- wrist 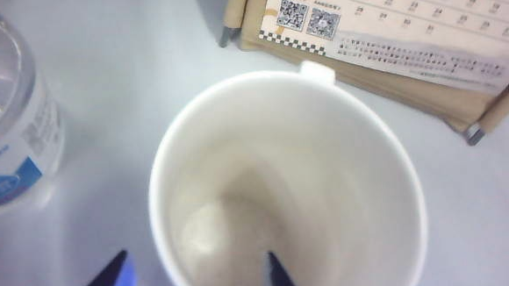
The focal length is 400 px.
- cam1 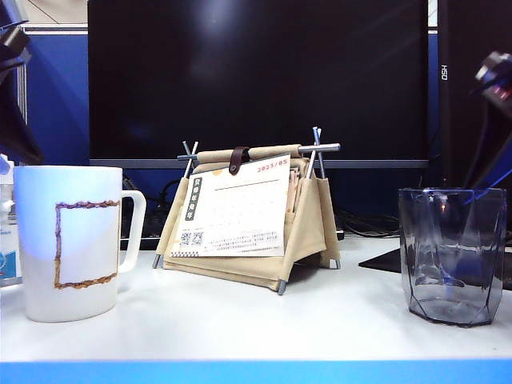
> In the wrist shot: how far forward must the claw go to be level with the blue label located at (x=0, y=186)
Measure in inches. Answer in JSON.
{"result_in": 3.2}
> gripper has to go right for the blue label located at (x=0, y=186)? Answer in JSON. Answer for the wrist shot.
{"result": false}
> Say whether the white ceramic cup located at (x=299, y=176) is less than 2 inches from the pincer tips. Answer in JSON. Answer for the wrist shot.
{"result": false}
